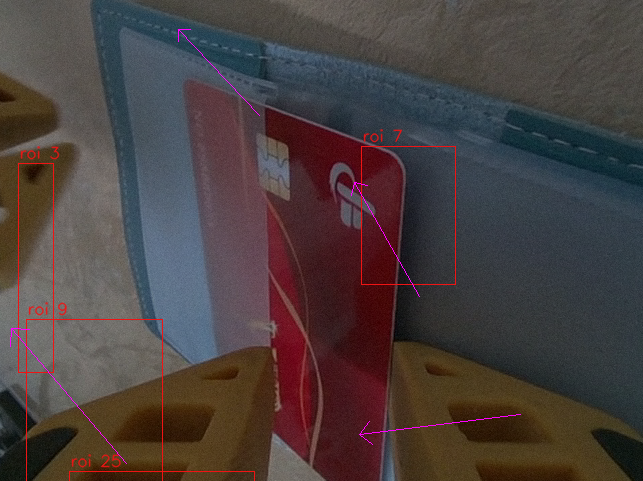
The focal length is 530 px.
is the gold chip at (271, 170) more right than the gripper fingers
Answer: no
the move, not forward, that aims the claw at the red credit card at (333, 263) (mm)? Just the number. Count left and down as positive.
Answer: [+0, -18]
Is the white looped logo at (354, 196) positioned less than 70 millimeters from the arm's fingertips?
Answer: yes
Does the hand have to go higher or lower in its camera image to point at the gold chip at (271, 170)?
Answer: up
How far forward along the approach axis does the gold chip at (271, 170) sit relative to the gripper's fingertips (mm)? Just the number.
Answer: 17
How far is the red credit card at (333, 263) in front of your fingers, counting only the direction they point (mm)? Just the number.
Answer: 7
